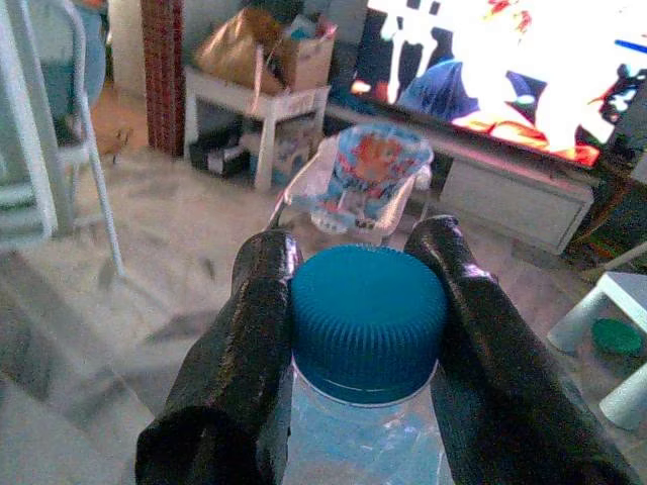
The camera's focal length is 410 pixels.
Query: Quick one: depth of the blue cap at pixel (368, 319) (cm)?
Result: 7cm
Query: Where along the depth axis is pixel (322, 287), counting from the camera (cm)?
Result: 8cm
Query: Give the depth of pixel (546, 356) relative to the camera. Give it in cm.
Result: 6cm
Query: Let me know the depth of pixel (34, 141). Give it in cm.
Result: 71cm
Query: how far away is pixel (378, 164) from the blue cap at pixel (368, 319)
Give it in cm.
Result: 149cm
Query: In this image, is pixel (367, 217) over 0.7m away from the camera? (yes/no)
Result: yes
